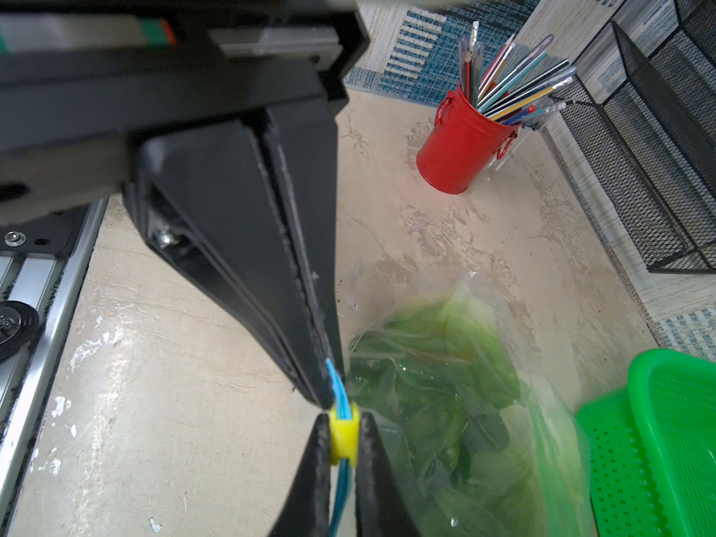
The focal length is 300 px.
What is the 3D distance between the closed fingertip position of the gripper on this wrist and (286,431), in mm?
185

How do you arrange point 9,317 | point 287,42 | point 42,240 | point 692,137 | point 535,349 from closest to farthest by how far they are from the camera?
point 287,42 < point 9,317 < point 42,240 < point 535,349 < point 692,137

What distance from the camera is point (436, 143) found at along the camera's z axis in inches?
16.71

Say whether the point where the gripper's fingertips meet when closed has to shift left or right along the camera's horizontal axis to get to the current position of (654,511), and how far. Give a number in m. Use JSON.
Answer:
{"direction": "right", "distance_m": 0.241}

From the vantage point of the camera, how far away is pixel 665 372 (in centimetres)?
31.5

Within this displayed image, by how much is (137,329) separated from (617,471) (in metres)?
0.445

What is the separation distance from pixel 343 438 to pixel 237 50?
100 mm

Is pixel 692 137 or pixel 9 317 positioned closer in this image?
pixel 9 317

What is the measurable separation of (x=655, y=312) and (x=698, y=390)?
0.195m

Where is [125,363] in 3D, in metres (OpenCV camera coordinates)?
(-0.189, 0.072, 0.235)

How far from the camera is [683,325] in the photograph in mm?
465

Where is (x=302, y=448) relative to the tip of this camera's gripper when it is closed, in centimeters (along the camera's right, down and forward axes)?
(-4.3, 9.1, 15.7)

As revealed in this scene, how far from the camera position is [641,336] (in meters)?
0.462

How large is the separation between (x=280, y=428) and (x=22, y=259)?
0.862 ft

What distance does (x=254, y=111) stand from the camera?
0.068 metres

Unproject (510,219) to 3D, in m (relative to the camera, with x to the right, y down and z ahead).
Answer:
(0.237, -0.071, 0.484)

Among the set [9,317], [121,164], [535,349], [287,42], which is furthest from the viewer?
[535,349]

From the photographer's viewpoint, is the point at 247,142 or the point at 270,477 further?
the point at 270,477

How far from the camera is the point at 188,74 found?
0.191 feet

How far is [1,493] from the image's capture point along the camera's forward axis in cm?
18.5

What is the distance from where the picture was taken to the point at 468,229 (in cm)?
44.2

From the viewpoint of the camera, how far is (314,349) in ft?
0.282

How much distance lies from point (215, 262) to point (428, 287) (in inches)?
12.92

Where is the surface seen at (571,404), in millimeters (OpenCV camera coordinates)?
(247, 147, 364)

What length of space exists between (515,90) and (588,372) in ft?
1.140

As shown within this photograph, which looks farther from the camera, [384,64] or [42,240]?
[384,64]

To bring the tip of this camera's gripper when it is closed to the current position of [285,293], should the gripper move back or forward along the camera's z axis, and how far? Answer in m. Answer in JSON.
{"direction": "back", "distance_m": 0.018}
